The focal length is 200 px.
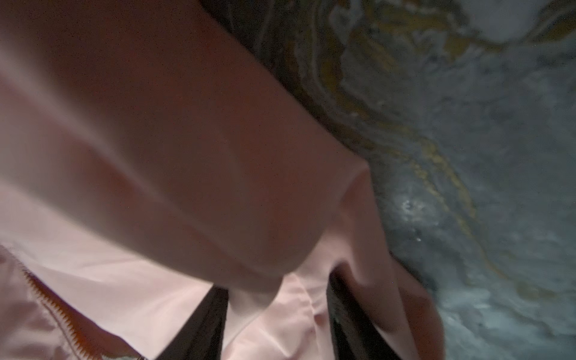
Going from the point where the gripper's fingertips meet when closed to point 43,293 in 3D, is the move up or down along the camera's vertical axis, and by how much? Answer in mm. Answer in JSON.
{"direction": "down", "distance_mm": 37}

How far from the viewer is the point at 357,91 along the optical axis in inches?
2.38

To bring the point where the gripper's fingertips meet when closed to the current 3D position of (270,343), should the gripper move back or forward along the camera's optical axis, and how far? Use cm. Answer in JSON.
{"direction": "forward", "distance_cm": 2.3}

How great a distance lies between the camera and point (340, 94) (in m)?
0.062

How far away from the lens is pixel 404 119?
0.060 meters

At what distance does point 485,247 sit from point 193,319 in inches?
4.07

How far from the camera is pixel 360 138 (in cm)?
6.6

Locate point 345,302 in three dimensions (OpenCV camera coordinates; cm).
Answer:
(2.5, 4.4, 7.5)

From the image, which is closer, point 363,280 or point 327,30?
point 327,30

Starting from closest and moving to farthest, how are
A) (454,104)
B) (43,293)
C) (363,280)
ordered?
1. (454,104)
2. (363,280)
3. (43,293)

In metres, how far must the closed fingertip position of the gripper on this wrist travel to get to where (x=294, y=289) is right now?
0.010

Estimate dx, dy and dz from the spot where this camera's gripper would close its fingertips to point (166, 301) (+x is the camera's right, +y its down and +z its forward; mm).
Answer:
(-67, 21, 28)

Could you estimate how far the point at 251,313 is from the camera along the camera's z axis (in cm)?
10.2

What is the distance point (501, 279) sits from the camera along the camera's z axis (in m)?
0.073

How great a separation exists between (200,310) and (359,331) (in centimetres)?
5.4

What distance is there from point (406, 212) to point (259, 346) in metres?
0.114

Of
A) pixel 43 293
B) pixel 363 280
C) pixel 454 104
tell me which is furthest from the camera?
pixel 43 293

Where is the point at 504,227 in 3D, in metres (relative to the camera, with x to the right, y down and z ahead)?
(0.074, 0.016, 0.065)

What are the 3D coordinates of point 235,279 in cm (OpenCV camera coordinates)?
(-1.9, 4.3, 9.0)

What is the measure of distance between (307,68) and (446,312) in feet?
0.355

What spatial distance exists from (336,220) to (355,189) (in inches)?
0.52

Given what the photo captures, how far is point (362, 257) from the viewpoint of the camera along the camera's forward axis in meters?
0.076

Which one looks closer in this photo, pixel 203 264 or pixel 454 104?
pixel 454 104

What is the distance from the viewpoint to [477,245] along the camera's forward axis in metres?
0.070

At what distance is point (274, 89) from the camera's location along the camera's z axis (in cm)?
6.6

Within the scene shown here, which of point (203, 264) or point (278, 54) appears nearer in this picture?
point (278, 54)
